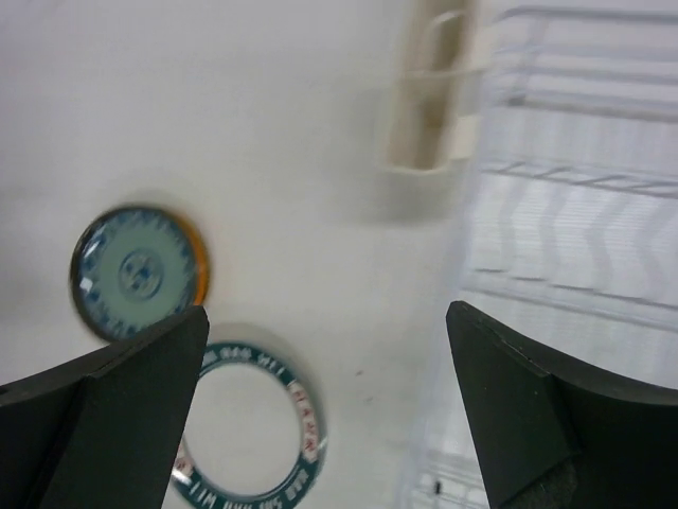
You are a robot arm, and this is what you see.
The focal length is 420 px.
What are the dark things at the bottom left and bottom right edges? Black gripper fingers
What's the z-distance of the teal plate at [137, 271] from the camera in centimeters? 43.7 cm
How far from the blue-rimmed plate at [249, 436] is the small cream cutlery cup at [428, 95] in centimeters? 36.0 cm
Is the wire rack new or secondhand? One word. Unknown
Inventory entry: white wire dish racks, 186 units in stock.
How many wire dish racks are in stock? There are 186 units in stock.
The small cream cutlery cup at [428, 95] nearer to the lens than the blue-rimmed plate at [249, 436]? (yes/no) yes
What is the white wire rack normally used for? Holding dishes to dry
